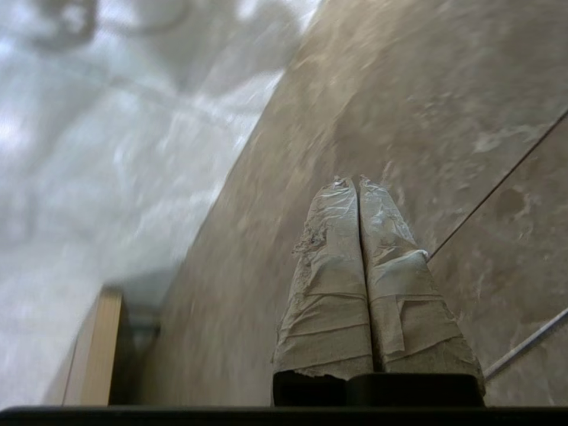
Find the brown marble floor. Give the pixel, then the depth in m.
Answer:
(415, 89), 0.330 m

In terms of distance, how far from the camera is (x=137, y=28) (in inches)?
20.81

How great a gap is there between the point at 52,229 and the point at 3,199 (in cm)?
8.5

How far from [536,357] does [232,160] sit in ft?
1.901

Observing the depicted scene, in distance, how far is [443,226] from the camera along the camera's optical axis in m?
0.267

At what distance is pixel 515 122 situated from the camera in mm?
236

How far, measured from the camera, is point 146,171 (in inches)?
26.56

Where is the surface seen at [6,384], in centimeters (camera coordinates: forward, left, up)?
(92.0, 62.6, -38.9)

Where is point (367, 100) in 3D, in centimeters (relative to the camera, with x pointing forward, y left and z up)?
(39.0, -8.7, 11.7)

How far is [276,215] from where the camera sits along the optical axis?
1.670 ft

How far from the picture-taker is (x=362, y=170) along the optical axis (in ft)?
1.218

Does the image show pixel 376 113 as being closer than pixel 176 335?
Yes

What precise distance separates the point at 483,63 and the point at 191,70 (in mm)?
431

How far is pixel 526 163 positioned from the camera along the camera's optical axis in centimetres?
22.3

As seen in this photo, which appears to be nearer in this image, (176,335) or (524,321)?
(524,321)

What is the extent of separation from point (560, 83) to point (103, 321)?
0.800 metres

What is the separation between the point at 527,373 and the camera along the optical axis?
7.55 inches
